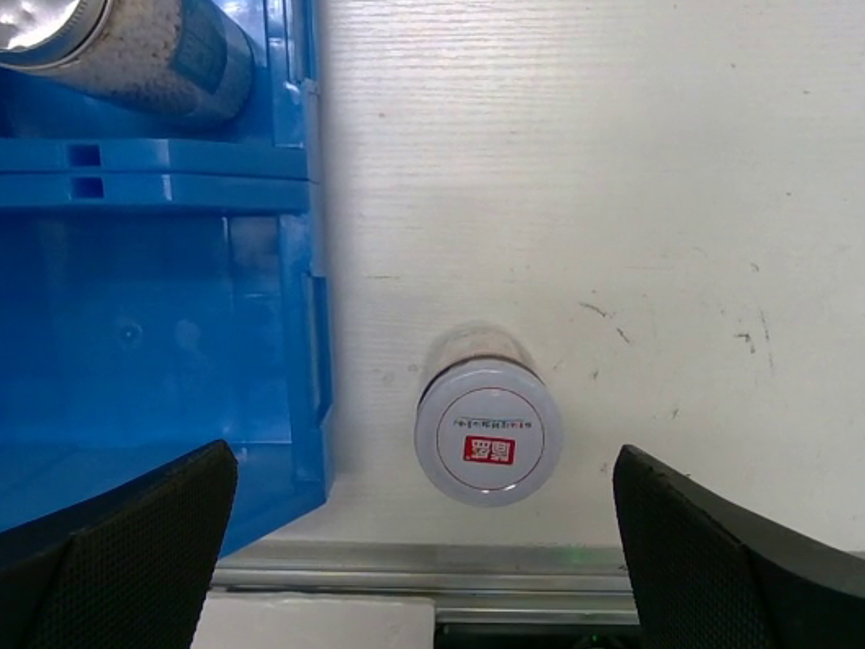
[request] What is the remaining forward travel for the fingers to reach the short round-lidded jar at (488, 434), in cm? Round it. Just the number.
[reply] 7
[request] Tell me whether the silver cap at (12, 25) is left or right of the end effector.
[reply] left
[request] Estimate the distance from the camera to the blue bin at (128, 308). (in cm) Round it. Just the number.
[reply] 34
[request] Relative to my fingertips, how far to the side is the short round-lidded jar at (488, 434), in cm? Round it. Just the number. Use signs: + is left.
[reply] -2
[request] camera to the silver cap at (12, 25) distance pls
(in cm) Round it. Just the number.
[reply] 17
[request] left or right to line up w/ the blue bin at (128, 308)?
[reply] left
